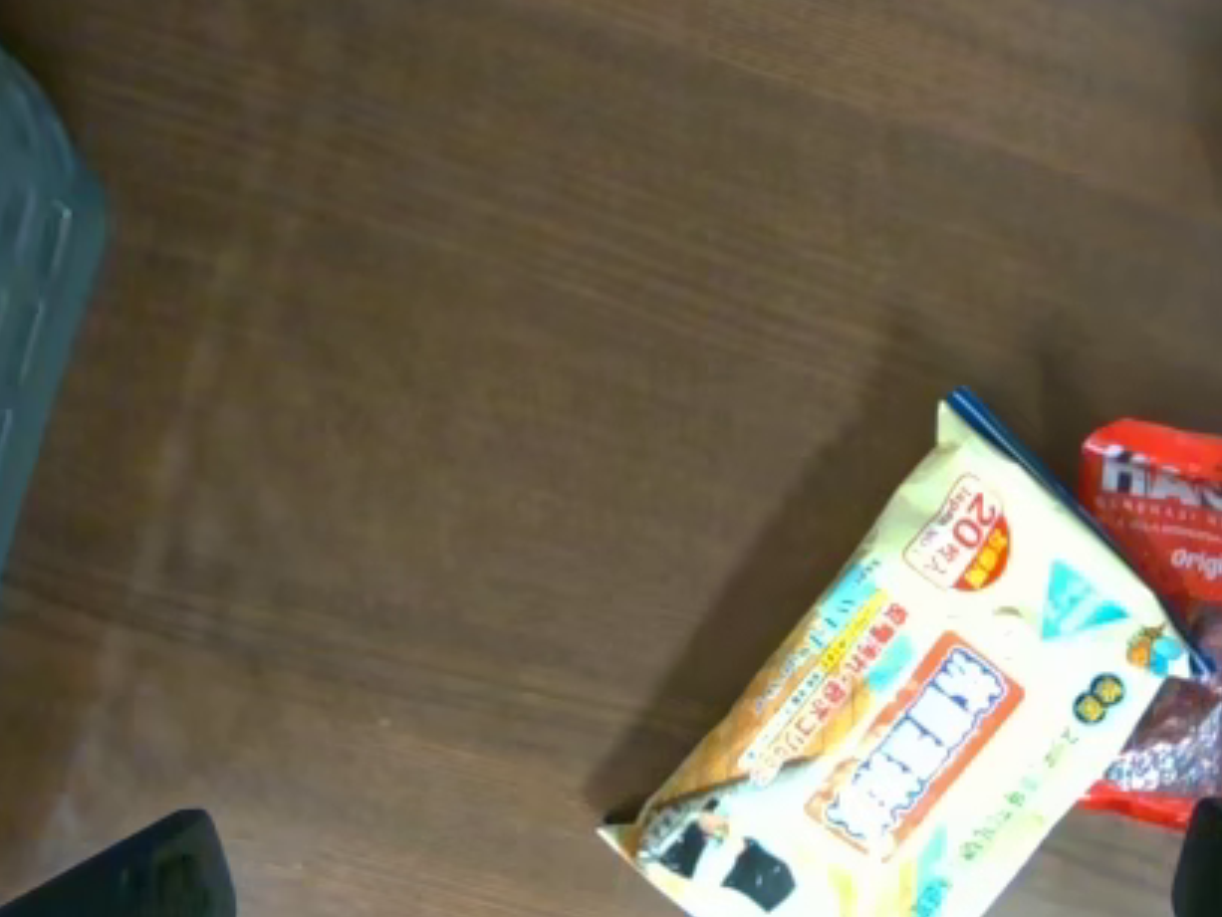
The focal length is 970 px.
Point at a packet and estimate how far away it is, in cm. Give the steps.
Pixel: (850, 816)
Endpoints: (798, 628), (1047, 829)
Size in the image = √((1047 − 798)² + (829 − 628)²) = 320 px
True size ≈ 11.7 cm
Distance from the camera = focal length × true size / size in the image = 970 × 11.7 / 320 = 35.5 cm
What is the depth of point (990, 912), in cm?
39.2
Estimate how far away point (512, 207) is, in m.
0.37
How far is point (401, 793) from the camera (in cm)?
36.9
